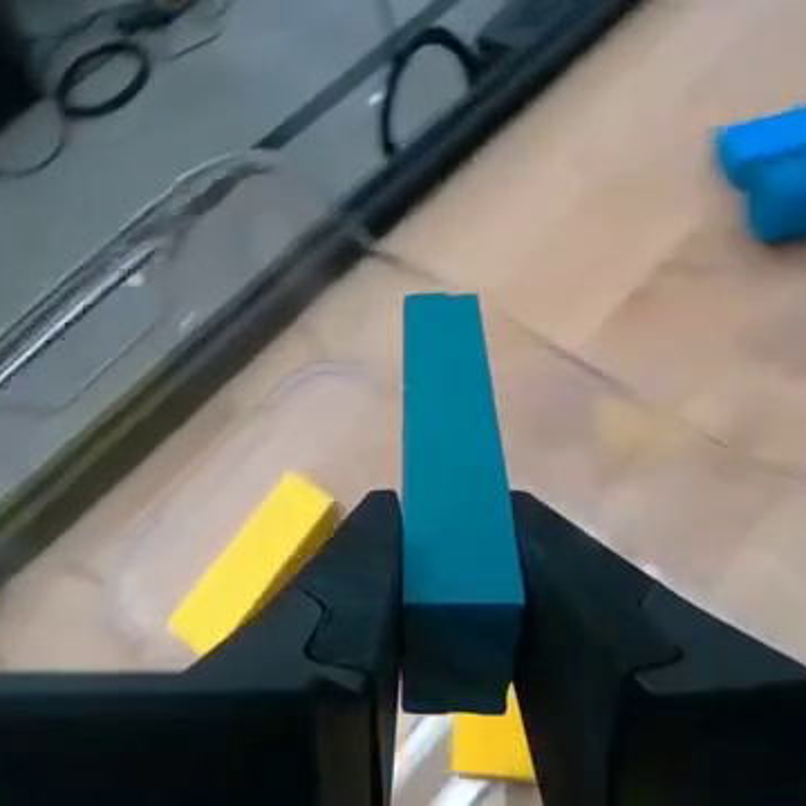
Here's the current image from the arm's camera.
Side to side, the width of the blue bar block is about 1.4 cm.
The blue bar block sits 10.4 cm from the camera.
